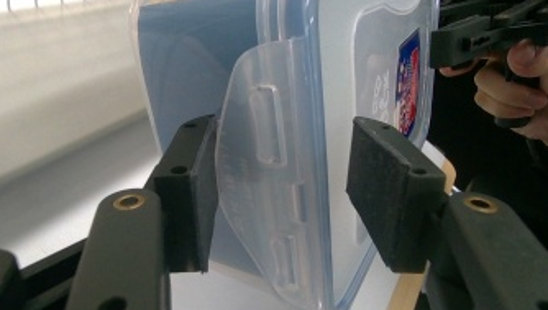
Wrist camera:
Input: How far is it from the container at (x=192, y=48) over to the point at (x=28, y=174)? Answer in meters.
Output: ~0.181 m.
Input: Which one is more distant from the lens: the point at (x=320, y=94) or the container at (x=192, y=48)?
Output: The container at (x=192, y=48).
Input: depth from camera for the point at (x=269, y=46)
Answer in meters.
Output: ~0.104 m.
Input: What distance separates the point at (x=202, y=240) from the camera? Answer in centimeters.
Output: ~8.8 cm.
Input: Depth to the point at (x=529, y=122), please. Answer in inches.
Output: ~11.5 in.
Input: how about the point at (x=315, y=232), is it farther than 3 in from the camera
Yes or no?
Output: Yes.
